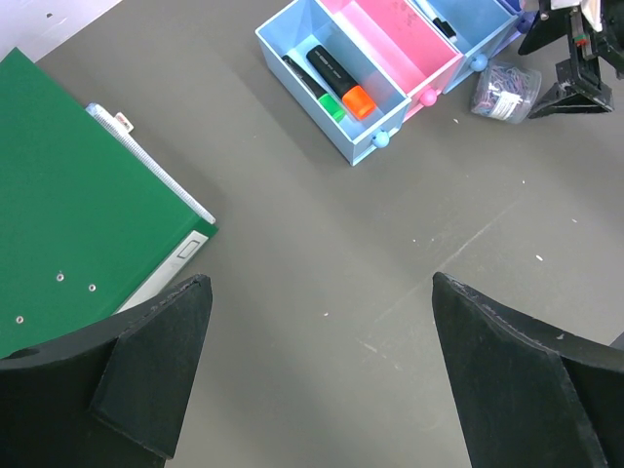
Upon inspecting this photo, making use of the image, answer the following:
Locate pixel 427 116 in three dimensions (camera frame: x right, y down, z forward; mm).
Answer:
(134, -143, 460)

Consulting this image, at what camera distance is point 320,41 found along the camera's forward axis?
0.47 m

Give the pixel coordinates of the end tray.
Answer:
[361,154]

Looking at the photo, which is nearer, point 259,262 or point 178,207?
point 178,207

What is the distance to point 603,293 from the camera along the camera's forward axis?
1.389 ft

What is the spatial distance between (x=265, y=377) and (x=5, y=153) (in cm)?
35.7

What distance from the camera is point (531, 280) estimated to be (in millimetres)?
427

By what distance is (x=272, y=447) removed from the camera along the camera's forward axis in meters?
0.40

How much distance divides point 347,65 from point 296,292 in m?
0.27

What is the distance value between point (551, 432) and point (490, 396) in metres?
0.03

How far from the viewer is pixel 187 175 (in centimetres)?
45.3

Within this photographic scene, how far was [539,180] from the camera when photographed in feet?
1.46

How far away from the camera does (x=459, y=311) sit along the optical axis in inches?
4.62

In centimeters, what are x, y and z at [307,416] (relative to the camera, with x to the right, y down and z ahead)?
(-1.0, 19.6, 40.8)

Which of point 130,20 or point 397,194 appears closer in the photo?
point 397,194

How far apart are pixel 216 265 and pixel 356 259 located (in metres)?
0.16

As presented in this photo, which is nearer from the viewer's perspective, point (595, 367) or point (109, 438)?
point (595, 367)

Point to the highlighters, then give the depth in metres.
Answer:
(336, 82), 0.447 metres

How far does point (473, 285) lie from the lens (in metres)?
0.43

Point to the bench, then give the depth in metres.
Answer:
[322,224], 0.441 metres
